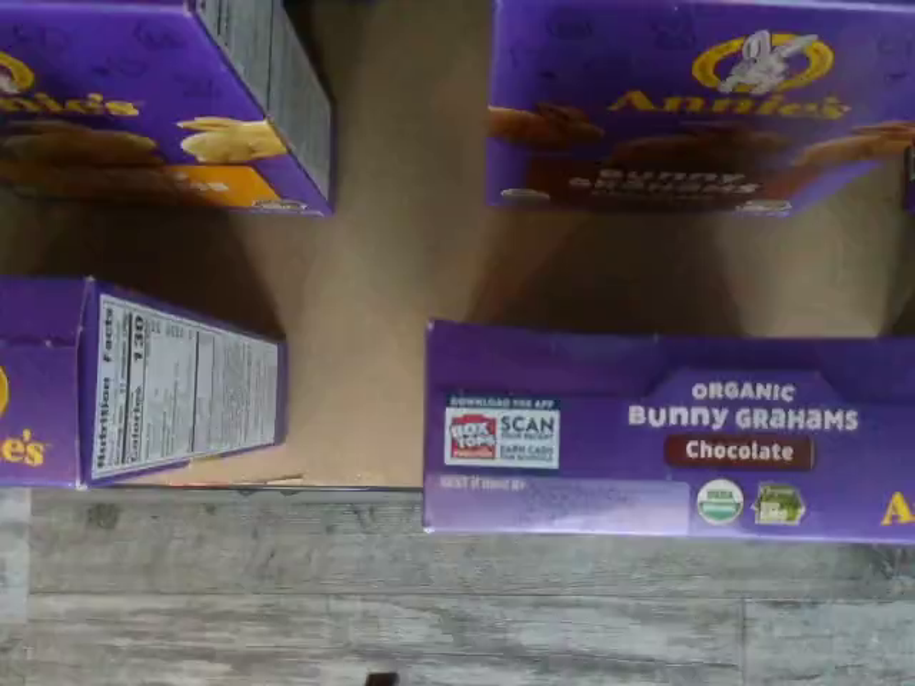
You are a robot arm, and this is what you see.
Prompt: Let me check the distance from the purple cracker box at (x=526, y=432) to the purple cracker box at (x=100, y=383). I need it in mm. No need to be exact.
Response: roughly 97 millimetres

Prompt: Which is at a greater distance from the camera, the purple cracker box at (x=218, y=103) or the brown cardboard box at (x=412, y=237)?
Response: the brown cardboard box

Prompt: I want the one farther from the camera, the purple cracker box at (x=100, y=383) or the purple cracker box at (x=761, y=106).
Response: the purple cracker box at (x=761, y=106)

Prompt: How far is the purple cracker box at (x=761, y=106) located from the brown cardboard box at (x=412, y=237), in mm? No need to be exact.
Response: roughly 176 millimetres

